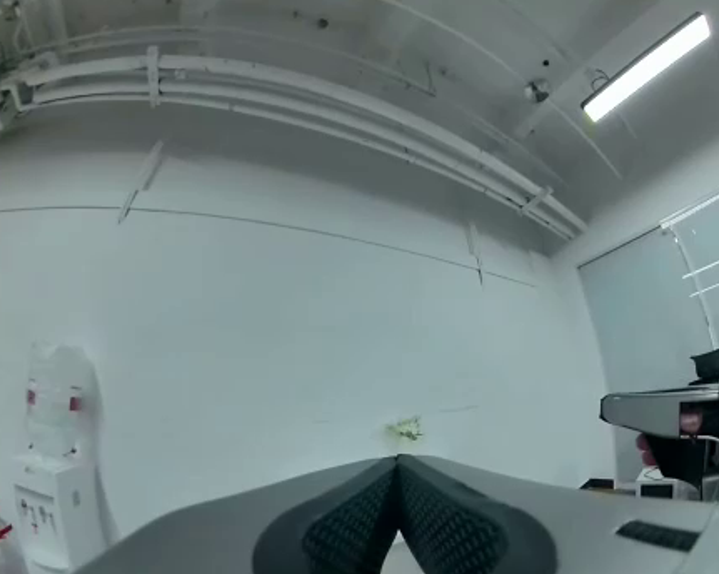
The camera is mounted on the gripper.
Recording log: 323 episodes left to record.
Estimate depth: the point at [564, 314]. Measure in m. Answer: The depth is 2.27 meters.
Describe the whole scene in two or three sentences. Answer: The camera looks up at a plain white wall in a room with exposed pipes and a bright light overhead. A water dispenser stands on the left, and a small greenish plant shows in front of the wall. Dark gripper fingers fill the bottom middle, and part of a hand can be seen at the right beside a silver and black object.
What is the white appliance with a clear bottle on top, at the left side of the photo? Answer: It is a water dispenser.
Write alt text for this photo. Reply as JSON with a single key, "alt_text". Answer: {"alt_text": "Upward wide-angle view from a gripper of a white-walled room with ceiling pipes, a bright light and a water dispenser."}
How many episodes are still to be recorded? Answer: 323 episodes
